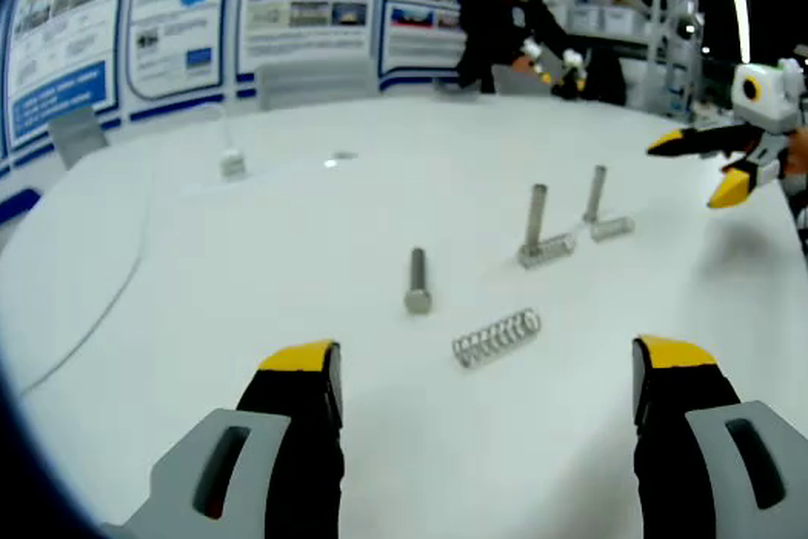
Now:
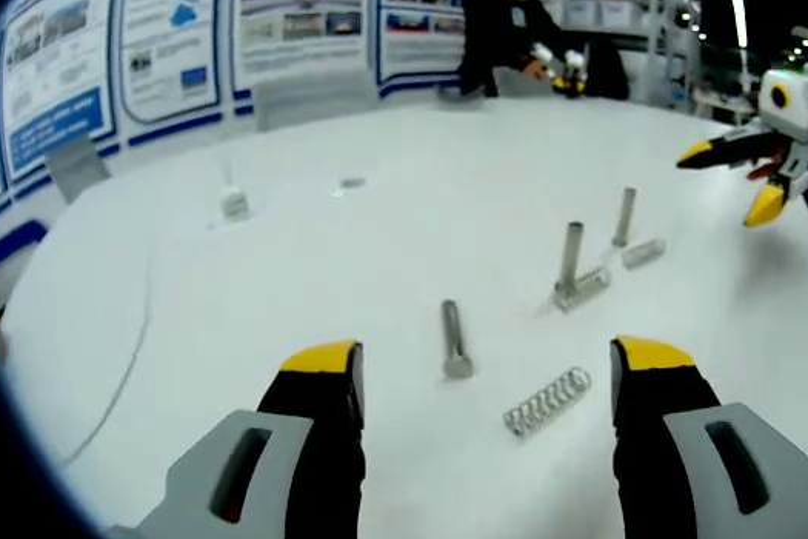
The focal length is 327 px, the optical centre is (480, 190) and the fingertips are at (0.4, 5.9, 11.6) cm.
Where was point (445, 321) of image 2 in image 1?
[412, 264]
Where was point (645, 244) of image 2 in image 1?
[614, 220]
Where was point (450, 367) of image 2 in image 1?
[411, 301]
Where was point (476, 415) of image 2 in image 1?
[430, 344]
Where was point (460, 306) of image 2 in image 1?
[428, 254]
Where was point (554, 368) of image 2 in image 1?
[508, 308]
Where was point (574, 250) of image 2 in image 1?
[539, 212]
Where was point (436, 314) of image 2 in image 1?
[405, 261]
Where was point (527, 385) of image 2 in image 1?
[479, 320]
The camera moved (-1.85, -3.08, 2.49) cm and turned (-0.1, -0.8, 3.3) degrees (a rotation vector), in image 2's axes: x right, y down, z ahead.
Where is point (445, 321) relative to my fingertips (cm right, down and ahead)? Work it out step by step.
Match in image 1: (412, 264)
Lens distortion: too large to triangulate
Estimated depth ≈ 19.4 cm
Right of the camera ≈ -2.2 cm
Down from the camera ≈ 8.2 cm
From the fingertips = (right, down, depth) - fingertips = (-2.2, 8.2, 19.4) - (0.4, 5.9, 11.6) = (-2.6, 2.3, 7.8) cm
Would the fingertips close on that exact spot? no
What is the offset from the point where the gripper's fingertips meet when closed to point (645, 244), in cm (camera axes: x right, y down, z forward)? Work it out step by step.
Match in image 1: (614, 220)
Lens distortion: too large to triangulate
Estimated depth ≈ 28.0 cm
Right of the camera ≈ 15.7 cm
Down from the camera ≈ 5.1 cm
From the fingertips = (right, down, depth) - fingertips = (15.7, 5.1, 28.0) - (0.4, 5.9, 11.6) = (15.3, -0.8, 16.4) cm
Would the fingertips close on that exact spot? no
